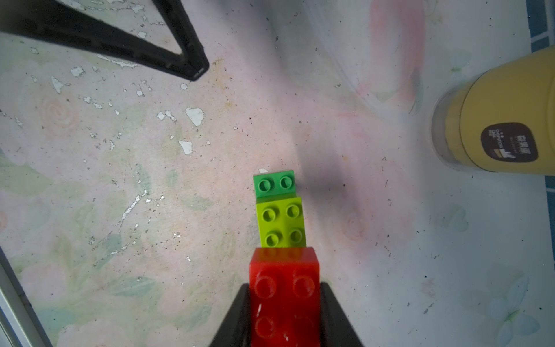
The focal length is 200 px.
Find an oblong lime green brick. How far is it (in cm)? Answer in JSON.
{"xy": [280, 217], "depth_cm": 11.0}
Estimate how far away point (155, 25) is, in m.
0.217
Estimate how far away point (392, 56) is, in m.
0.257
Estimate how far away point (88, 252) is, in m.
0.230
